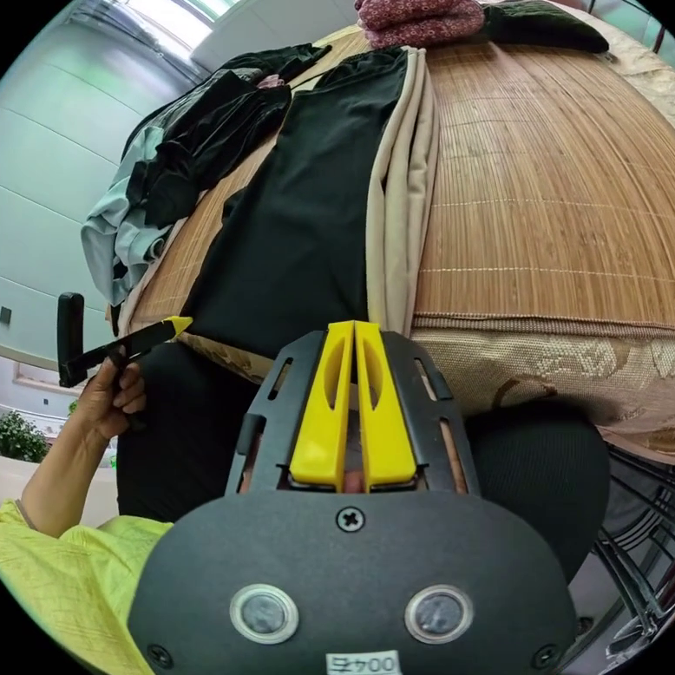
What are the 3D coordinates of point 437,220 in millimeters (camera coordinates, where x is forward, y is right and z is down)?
(175, 82, -97)

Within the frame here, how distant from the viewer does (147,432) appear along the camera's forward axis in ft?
0.84

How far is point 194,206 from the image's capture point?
51.9cm

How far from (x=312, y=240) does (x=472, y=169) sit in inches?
6.77

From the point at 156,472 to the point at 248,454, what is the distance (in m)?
0.30

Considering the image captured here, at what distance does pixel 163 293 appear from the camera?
0.47m

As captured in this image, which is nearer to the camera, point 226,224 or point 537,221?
point 537,221

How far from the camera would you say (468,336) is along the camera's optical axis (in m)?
0.15

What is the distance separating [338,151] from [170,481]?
471mm

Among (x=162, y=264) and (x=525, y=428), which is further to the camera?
(x=162, y=264)

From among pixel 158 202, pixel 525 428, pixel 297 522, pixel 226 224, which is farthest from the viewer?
pixel 158 202

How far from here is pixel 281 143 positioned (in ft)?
1.02

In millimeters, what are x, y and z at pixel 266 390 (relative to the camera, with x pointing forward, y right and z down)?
(84, -26, 19)

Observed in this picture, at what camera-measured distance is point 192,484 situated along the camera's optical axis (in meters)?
0.25

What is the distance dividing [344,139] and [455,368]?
30.4 cm

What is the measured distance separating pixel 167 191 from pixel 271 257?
515 mm

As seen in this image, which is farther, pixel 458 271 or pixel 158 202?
pixel 158 202

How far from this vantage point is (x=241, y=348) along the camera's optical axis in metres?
0.26

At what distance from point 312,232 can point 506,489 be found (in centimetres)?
27.6

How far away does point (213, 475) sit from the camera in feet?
0.93

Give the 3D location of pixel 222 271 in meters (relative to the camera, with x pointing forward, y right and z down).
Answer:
(0.301, -0.156, -0.087)

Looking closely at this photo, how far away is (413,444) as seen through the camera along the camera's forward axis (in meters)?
0.07

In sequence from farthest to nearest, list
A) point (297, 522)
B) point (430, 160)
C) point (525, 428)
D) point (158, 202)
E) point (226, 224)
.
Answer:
point (158, 202) → point (226, 224) → point (430, 160) → point (525, 428) → point (297, 522)
